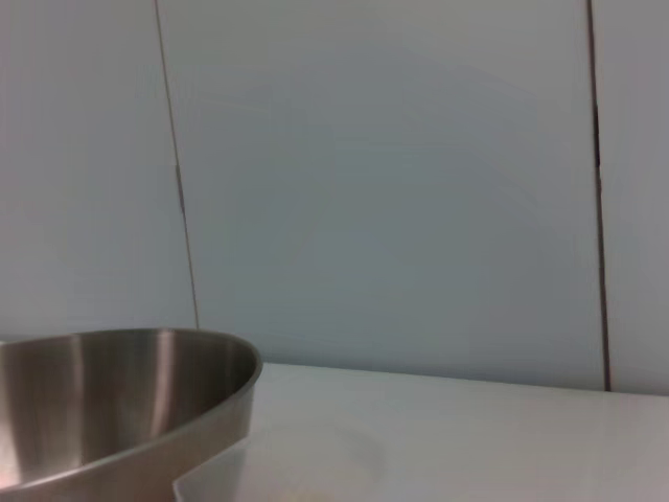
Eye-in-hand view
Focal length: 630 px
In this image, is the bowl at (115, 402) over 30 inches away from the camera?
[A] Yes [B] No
[B] No

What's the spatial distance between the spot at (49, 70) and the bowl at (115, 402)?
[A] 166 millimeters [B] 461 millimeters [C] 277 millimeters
[B] 461 millimeters

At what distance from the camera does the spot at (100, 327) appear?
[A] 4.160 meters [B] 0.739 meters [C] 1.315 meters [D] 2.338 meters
[B] 0.739 meters

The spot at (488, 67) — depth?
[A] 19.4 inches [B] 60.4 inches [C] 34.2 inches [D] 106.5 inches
[A] 19.4 inches

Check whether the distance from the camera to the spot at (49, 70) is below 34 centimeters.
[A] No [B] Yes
[A] No

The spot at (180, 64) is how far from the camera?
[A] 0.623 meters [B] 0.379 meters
[A] 0.623 meters

